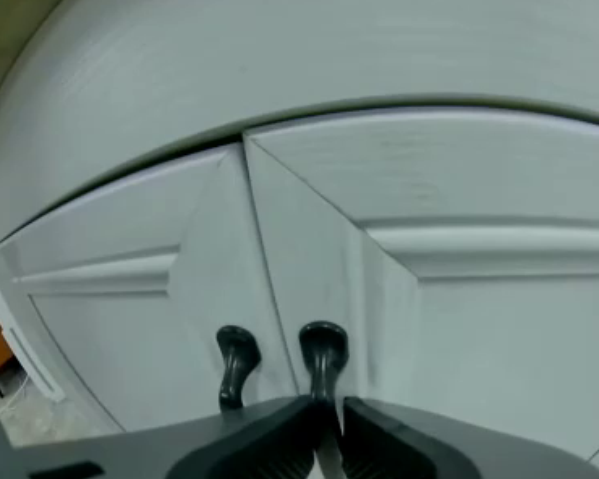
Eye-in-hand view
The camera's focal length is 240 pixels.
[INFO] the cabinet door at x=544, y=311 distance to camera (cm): 8
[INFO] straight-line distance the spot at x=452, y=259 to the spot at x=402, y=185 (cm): 3
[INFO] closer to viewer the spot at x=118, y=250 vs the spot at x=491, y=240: spot at x=491, y=240
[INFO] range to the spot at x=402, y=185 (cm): 6
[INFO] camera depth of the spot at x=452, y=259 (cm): 7
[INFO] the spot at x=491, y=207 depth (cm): 6
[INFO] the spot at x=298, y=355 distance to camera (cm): 10
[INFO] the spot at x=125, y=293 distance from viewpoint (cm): 11
